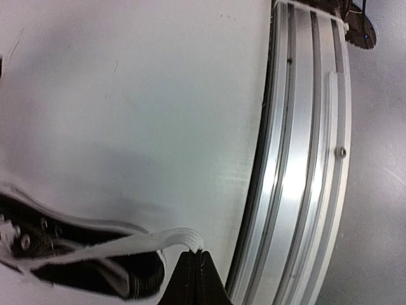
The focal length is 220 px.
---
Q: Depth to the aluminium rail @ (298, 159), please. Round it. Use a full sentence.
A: From where the picture was taken, the aluminium rail @ (298, 159) is about 0.18 m away.
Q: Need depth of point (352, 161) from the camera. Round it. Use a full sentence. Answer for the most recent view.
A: Point (352, 161) is at a depth of 0.17 m.
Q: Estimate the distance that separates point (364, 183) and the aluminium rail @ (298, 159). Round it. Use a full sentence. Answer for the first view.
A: The actual distance between point (364, 183) and the aluminium rail @ (298, 159) is close to 0.08 m.
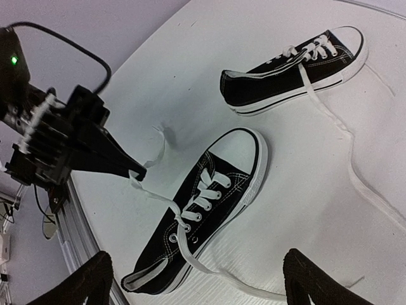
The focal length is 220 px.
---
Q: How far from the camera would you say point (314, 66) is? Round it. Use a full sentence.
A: Point (314, 66) lies at roughly 0.26 m from the camera.
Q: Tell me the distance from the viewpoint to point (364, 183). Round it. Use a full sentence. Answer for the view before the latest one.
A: Looking through the camera, point (364, 183) is about 0.17 m away.
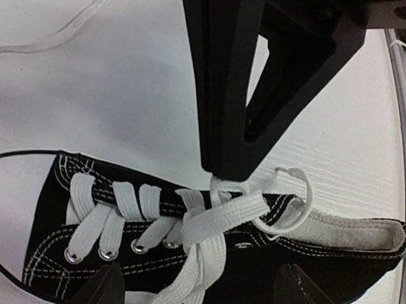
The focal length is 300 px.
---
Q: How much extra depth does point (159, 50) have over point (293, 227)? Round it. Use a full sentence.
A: Along the optical axis, point (159, 50) is offset behind point (293, 227) by 0.10 m.
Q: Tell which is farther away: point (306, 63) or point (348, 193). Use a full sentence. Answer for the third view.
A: Between point (306, 63) and point (348, 193), the more distant from the lens is point (348, 193).
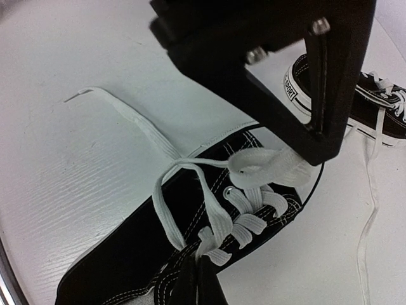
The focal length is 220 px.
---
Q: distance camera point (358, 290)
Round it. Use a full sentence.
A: Relative to the camera, point (358, 290) sits at a depth of 0.17 m.
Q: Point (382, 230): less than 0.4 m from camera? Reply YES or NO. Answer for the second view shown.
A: YES
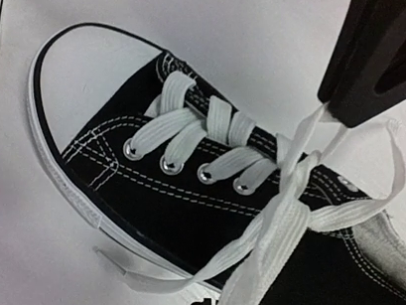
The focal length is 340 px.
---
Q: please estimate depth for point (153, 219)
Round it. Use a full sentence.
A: As far as I can tell, point (153, 219) is 0.14 m from the camera.
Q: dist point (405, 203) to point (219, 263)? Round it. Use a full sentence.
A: The real-world distance between point (405, 203) and point (219, 263) is approximately 0.16 m.
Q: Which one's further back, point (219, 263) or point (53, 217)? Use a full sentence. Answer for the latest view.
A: Between point (219, 263) and point (53, 217), the greater distance from the camera belongs to point (53, 217).
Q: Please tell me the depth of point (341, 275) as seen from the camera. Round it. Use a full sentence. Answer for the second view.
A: As far as I can tell, point (341, 275) is 0.17 m from the camera.
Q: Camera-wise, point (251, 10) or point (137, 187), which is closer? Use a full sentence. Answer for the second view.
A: Between point (251, 10) and point (137, 187), the one more in the foreground is point (137, 187).
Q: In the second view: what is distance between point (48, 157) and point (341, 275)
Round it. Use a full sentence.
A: Taking depth into account, point (48, 157) and point (341, 275) are 0.31 m apart.
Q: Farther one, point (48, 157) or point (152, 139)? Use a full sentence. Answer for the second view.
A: Of point (48, 157) and point (152, 139), the one farther from the camera is point (152, 139).
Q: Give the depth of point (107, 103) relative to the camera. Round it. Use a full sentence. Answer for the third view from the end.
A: As far as I can tell, point (107, 103) is 0.21 m from the camera.
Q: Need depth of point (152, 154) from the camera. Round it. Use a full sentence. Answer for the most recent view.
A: Seen from the camera, point (152, 154) lies at a depth of 0.14 m.
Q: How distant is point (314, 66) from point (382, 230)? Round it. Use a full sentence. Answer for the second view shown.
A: The 3D distance between point (382, 230) and point (314, 66) comes to 0.23 m.
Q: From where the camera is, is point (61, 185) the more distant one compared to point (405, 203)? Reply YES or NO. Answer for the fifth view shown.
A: NO
